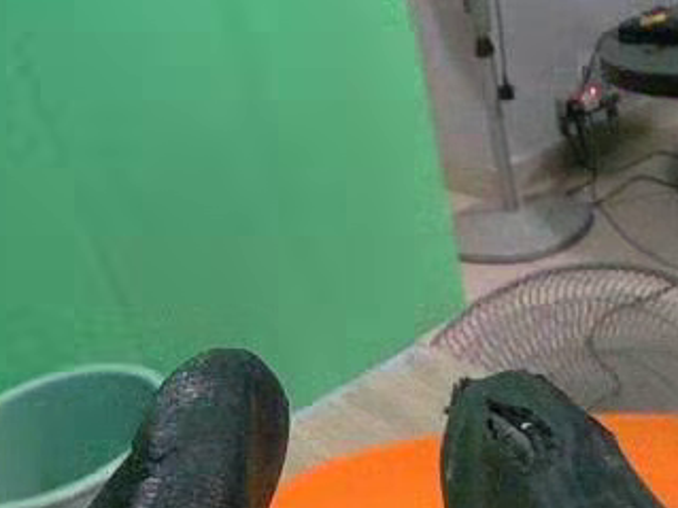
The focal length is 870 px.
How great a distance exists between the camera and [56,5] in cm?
31.5

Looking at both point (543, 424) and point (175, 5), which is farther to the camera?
point (175, 5)

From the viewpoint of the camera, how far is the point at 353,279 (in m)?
0.415

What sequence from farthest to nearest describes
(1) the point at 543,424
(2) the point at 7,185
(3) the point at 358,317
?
(3) the point at 358,317
(2) the point at 7,185
(1) the point at 543,424

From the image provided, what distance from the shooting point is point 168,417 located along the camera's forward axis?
0.076 m

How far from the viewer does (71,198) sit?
0.332 metres

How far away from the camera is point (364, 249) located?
41.6cm

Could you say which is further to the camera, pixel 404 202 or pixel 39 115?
pixel 404 202

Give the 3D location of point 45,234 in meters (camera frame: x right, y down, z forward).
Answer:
(-0.113, -0.007, 0.329)

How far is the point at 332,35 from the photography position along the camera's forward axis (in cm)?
38.1

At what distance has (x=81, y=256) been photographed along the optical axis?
1.109 ft

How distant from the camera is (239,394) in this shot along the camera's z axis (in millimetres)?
79

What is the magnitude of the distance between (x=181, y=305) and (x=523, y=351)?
1.928 feet

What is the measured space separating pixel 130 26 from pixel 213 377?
0.910ft

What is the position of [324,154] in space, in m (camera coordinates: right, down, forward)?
(-0.007, -0.044, 0.391)

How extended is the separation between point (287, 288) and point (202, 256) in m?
0.047

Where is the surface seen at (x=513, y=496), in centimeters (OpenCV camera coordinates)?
(1.5, 2.1, 7.4)

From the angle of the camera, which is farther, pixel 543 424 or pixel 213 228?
pixel 213 228

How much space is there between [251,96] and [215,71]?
0.064 feet

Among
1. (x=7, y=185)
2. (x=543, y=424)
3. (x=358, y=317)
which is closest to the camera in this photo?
(x=543, y=424)

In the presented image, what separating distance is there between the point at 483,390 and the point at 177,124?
11.23 inches

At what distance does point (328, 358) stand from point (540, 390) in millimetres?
337

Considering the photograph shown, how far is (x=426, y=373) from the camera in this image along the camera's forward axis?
43.4cm
